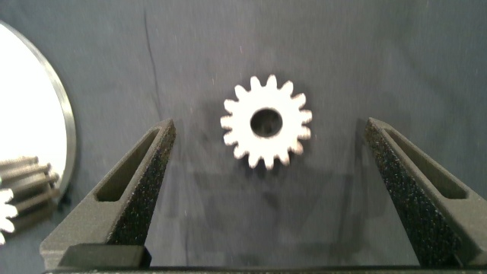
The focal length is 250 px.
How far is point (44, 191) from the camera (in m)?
0.13
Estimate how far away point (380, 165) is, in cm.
10.9
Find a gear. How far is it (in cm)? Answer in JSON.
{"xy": [266, 106], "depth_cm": 11.8}
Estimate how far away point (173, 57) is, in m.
0.13
